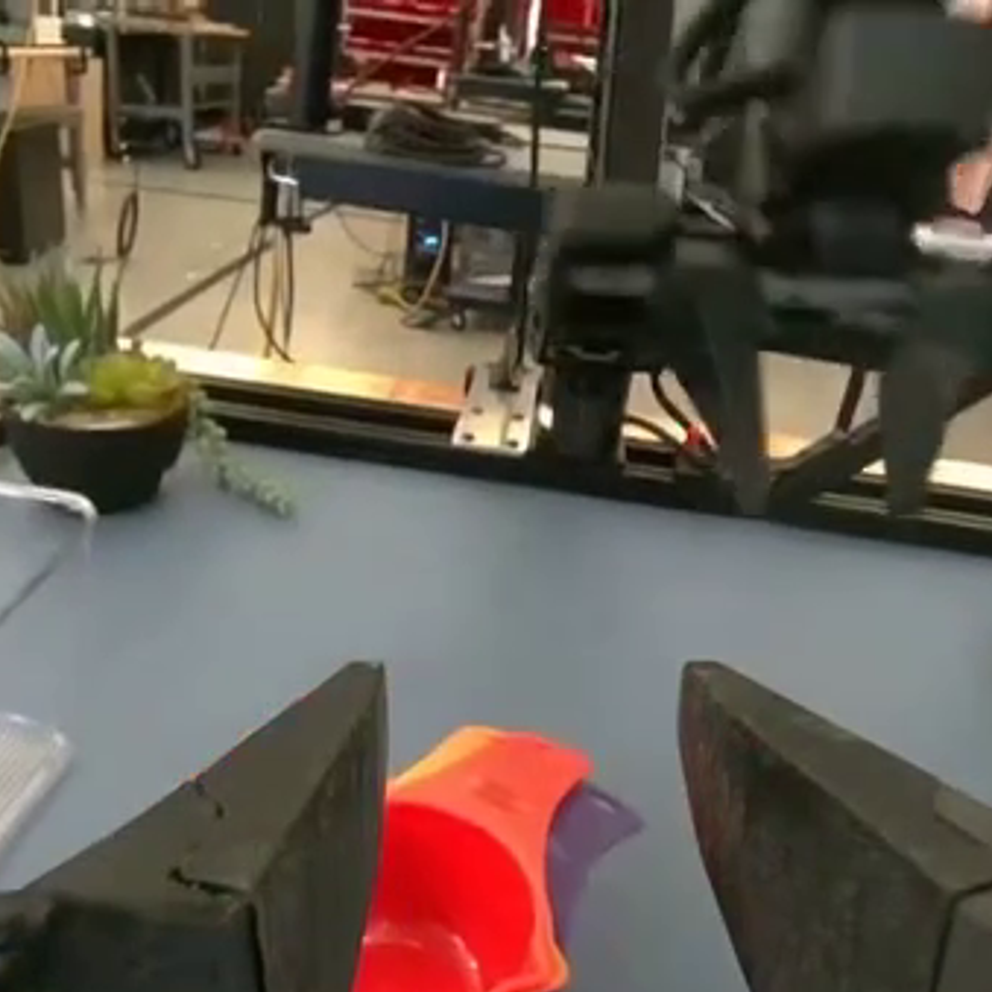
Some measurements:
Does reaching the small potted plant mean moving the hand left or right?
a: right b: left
b

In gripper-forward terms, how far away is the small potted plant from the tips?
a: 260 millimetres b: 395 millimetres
b

